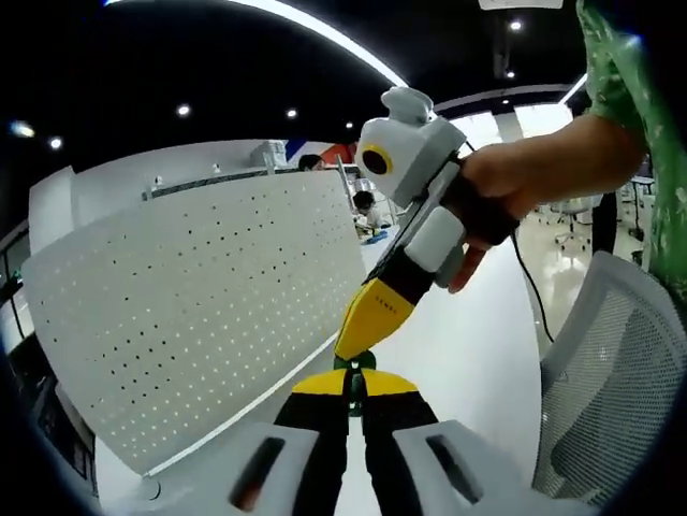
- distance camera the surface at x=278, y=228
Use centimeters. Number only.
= 40.2
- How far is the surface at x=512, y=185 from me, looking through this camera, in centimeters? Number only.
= 13.0
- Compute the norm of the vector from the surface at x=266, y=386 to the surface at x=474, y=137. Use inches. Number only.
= 241.2
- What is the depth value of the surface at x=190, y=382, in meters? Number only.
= 0.240
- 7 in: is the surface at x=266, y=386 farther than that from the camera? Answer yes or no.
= Yes.
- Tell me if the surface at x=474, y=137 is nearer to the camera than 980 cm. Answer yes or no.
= Yes.
